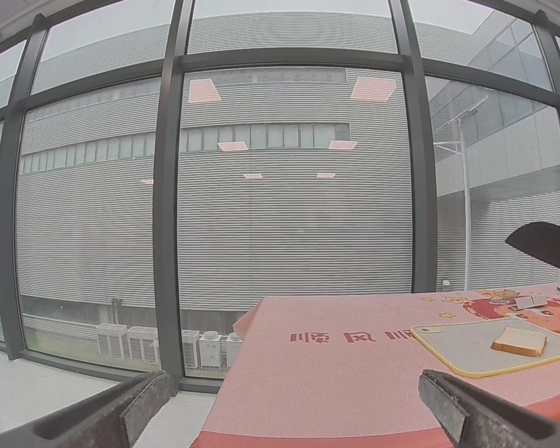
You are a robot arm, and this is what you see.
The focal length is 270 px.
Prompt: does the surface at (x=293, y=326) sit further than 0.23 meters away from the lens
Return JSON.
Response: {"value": true}

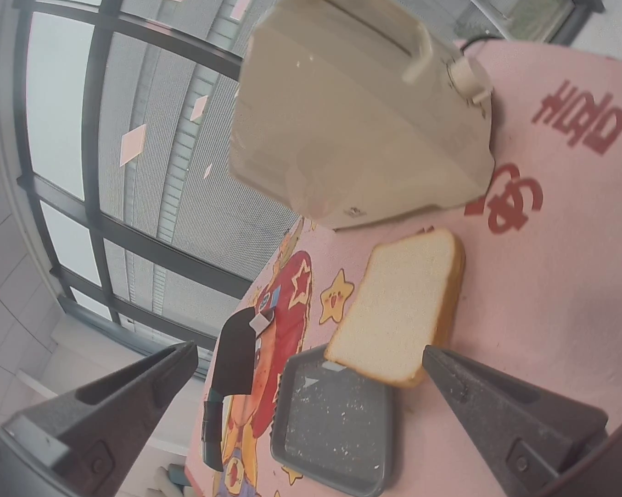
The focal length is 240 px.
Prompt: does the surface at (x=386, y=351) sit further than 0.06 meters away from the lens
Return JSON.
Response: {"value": true}

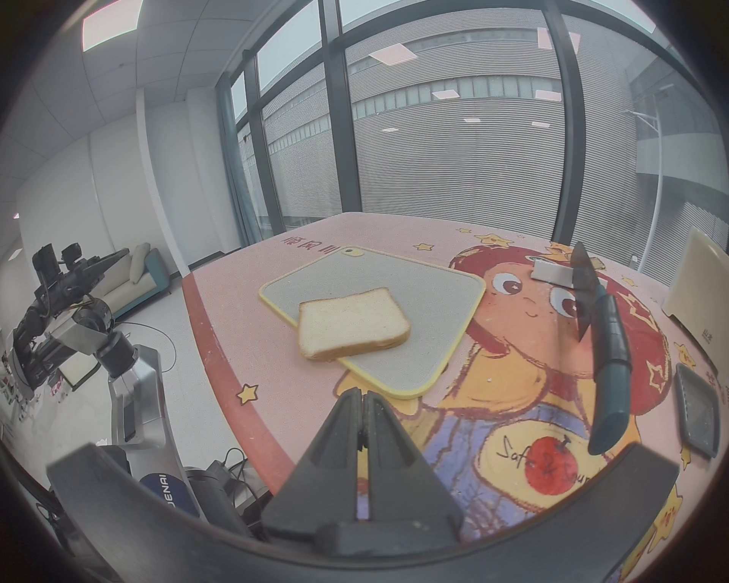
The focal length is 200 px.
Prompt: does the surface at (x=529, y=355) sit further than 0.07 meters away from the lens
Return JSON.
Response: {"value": true}

